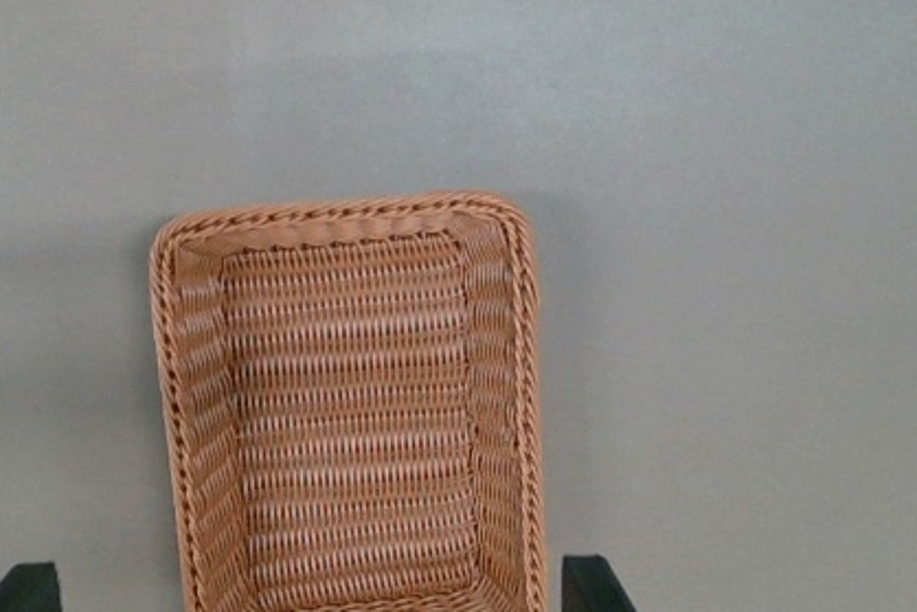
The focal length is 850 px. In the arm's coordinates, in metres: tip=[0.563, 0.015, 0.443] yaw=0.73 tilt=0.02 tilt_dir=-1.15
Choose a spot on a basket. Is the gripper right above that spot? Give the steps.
Basket: at (347, 343)
Spot straight below the gripper: (351, 265)
Offset right in the image ≈ -0.005 m
Offset up in the image ≈ -0.056 m
Image right, in the arm's axes = (cos(yaw), sin(yaw)) = (cos(0.73), sin(0.73)) = (0.745, 0.667)
Image up, in the arm's axes = (-sin(yaw), cos(yaw)) = (-0.667, 0.745)
Move = offset right · image right + offset up · image up = -0.005 · (0.745, 0.667) + (-0.056) · (-0.667, 0.745) = (0.034, -0.045) m
New position = tip + move = (0.563, 0.015) + (0.034, -0.045) = (0.597, -0.030) m
Length of the move = √(0.034² + (-0.045)²) = 0.056 m
Lined up (within 0.02 m)? 0.056 ≥ 0.02, so no
